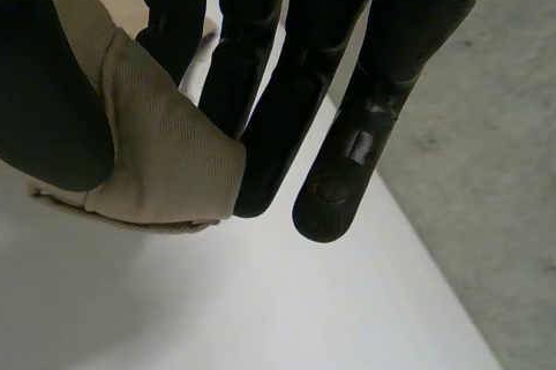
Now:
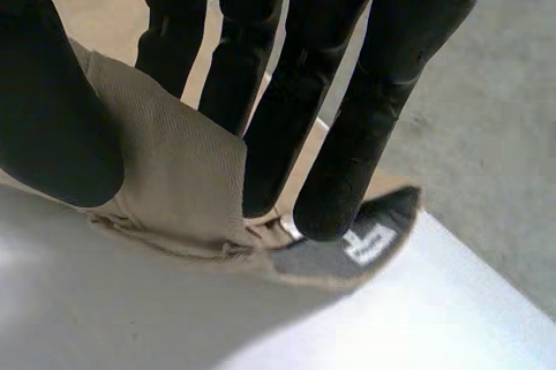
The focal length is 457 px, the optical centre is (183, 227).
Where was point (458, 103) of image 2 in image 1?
[471, 129]
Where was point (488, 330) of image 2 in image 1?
[422, 345]
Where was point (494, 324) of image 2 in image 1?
[431, 342]
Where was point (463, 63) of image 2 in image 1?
[487, 92]
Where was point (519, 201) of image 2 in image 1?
[499, 237]
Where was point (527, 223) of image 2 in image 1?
[500, 259]
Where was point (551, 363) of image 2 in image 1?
out of view
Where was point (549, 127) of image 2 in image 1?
[548, 175]
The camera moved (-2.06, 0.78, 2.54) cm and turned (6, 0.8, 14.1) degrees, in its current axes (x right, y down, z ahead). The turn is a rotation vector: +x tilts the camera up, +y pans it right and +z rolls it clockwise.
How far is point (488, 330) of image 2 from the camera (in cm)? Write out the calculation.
Match in image 1: (422, 345)
Lens distortion: small
With the camera's turn undone = (422, 345) rotated by (-6, -0.8, -14.1) degrees = (448, 333)
Disparity in x = 448 - 488 = -40 px
Pixels from centre = 448 - 183 = 265 px
Depth = (focal length * move right - pixels from centre * move ahead) / disparity = (457 * (-2.06) - 265 * 2.54) / (-40) = (-941.42 - 673.1) / (-40) = -1614.52 / (-40) = 40.4 cm
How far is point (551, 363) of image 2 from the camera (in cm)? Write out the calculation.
Match in image 1: out of view, so can't triangulate
Estimated depth ≈ 42.2 cm
